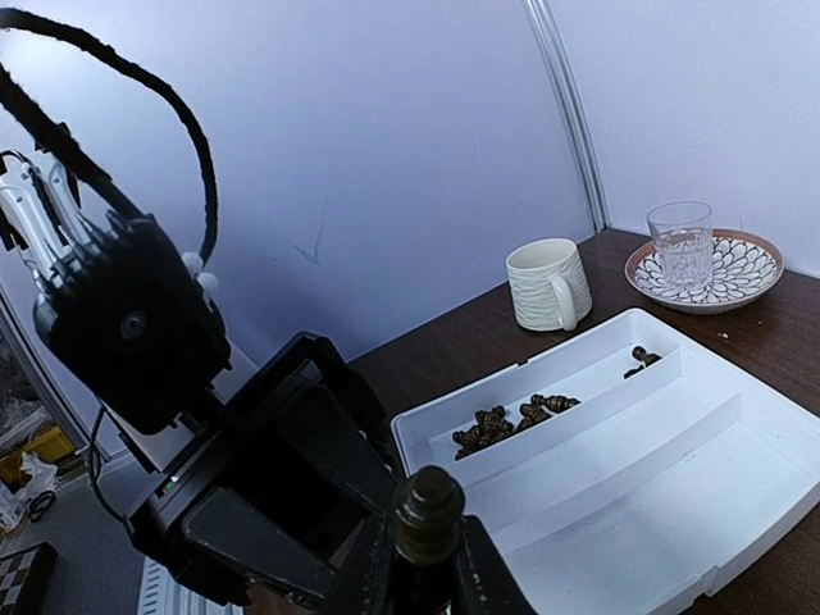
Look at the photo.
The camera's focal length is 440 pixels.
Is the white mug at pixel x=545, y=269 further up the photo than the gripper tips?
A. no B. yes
B
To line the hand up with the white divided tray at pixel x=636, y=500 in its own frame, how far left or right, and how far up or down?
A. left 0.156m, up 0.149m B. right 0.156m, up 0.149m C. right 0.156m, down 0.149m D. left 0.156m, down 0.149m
C
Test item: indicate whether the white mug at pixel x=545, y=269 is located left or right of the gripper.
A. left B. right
B
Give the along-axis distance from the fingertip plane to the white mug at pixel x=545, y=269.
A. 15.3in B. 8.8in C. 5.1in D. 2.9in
A
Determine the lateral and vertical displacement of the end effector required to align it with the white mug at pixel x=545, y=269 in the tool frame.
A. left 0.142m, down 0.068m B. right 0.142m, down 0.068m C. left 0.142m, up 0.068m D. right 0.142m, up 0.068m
B
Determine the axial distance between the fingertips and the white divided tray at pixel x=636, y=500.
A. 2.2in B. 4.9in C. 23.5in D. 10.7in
B
